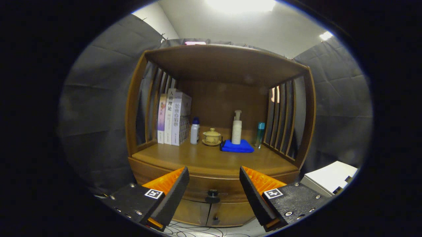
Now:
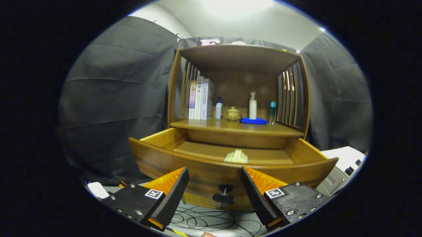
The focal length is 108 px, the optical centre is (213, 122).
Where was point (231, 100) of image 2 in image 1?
[211, 119]
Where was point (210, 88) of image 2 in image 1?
[184, 105]
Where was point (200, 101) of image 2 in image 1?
[171, 122]
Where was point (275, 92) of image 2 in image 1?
[264, 109]
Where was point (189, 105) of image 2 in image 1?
[157, 126]
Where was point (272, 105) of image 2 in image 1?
[260, 127]
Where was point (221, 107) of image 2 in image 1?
[197, 129]
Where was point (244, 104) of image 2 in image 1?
[226, 123]
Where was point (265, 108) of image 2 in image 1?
[252, 129]
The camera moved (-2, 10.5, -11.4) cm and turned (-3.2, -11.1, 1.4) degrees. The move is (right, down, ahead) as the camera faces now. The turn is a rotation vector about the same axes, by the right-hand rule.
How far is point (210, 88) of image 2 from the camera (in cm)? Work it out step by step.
Match in image 1: (184, 105)
Lens distortion: too large to triangulate
Estimated depth ~ 56.8 cm
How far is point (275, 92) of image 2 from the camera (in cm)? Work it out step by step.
Match in image 1: (264, 109)
Lens distortion: too large to triangulate
Estimated depth ~ 60.2 cm
